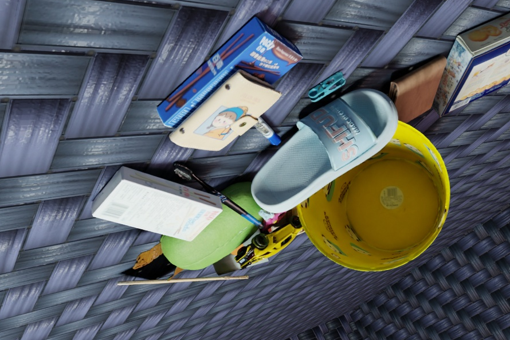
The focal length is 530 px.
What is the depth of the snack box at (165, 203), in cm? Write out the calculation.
Endpoints: (101, 189), (214, 218)
True size: about 16.1 cm
Size in pixels = sqrt((214 - 101)^2 + (218 - 189)^2) = 117 px
Distance = focal length * true size / size in pixels = 530 * 16.1 / 117 = 72.9 cm
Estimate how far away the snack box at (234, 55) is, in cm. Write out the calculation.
Endpoints: (169, 127), (274, 30)
True size: about 16.3 cm
Size in pixels = sqrt((274 - 169)^2 + (127 - 30)^2) = 143 px
Distance = focal length * true size / size in pixels = 530 * 16.3 / 143 = 60.4 cm
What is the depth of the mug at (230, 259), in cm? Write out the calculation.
Endpoints: (214, 268), (260, 232)
True size: about 11.7 cm
Size in pixels = sqrt((260 - 214)^2 + (268 - 232)^2) = 58 px
Distance = focal length * true size / size in pixels = 530 * 11.7 / 58 = 106.9 cm
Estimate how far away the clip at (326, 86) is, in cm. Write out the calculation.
Endpoints: (309, 98), (343, 75)
True size: about 5.7 cm
Size in pixels = sqrt((343 - 309)^2 + (98 - 75)^2) = 41 px
Distance = focal length * true size / size in pixels = 530 * 5.7 / 41 = 73.7 cm
